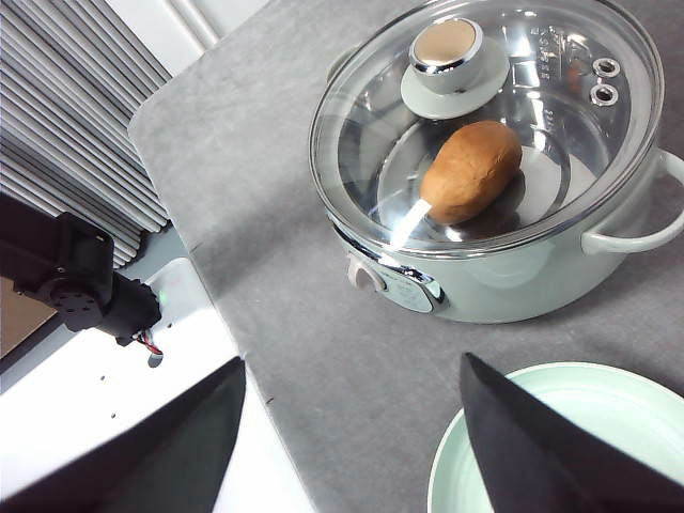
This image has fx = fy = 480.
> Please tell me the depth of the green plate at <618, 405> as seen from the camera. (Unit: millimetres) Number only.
337
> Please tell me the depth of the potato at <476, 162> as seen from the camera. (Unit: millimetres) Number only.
363
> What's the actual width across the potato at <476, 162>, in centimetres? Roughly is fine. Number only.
6
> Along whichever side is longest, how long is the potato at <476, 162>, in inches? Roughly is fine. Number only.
4
